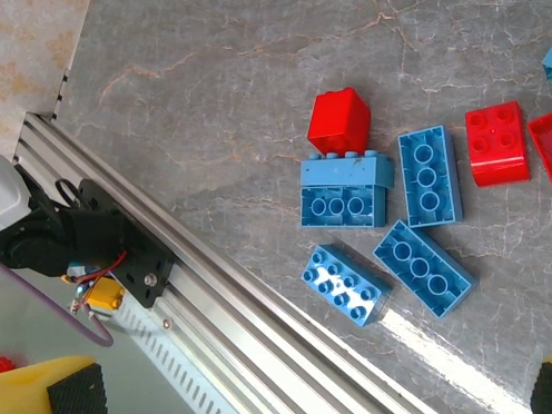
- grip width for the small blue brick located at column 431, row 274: 3.4 centimeters
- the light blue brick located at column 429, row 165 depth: 29.2 centimeters
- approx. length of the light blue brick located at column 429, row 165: 6.4 centimeters
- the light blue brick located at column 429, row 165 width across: 3.5 centimeters
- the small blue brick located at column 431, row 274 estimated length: 6.4 centimeters
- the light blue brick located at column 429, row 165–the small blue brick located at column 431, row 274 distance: 7.3 centimeters
